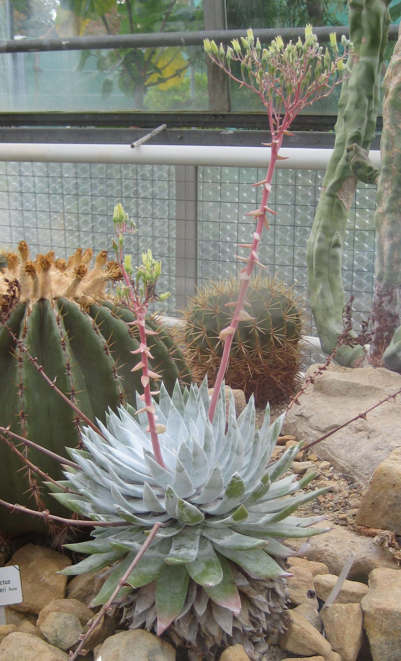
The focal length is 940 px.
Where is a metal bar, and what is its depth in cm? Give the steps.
Position in the image: (185, 233)
Opposite edges: (182, 308), (186, 165)
Size in pixels = √((186 - 182)² + (308 - 165)²) = 143 px
Physical size ≈ 42.1 cm
Depth = focal length · physical size / size in pixels = 940 · 42.1 / 143 = 276.7 cm
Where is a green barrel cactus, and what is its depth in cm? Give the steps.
Position in the image: (251, 339)
Opposite edges: (190, 300), (298, 373)
Size in pixels = √((298 - 190)² + (373 - 300)²) = 130 px
Physical size ≈ 30.9 cm
Depth = focal length · physical size / size in pixels = 940 · 30.9 / 130 = 223.4 cm
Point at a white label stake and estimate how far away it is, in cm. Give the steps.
Position in the image: (340, 580)
Opposite edges: (322, 609), (354, 553)
Size in pixels = √((354 - 322)² + (609 - 553)²) = 64 px
Physical size ≈ 9.4 cm
Depth = focal length · physical size / size in pixels = 940 · 9.4 / 64 = 138.1 cm
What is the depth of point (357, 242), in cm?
254.4
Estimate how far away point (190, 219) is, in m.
2.774
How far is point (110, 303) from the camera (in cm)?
157.2
